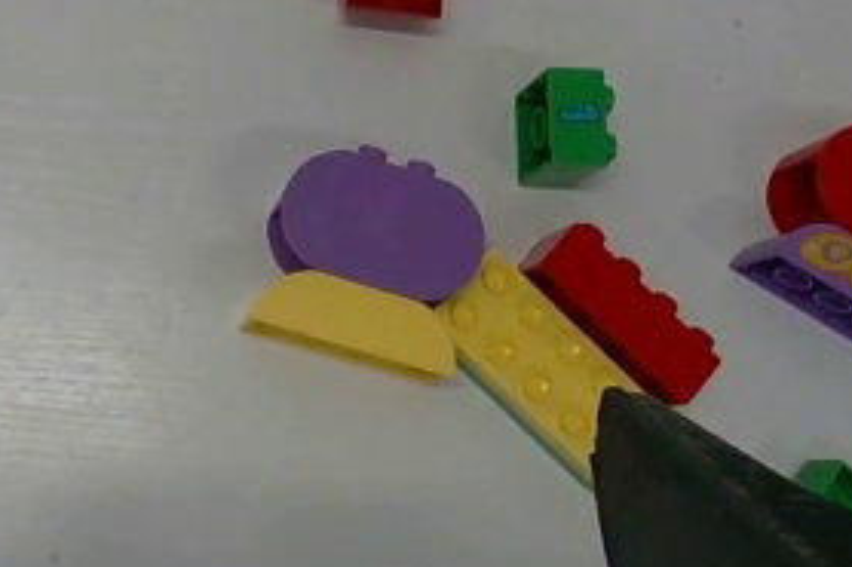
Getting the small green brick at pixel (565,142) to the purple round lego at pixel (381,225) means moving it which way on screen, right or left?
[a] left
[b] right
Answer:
[a]
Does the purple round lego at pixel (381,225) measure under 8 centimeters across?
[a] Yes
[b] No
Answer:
[a]
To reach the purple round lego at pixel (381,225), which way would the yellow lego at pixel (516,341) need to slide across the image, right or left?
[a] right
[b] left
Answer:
[b]
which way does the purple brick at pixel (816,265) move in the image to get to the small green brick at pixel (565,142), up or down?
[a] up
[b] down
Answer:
[a]
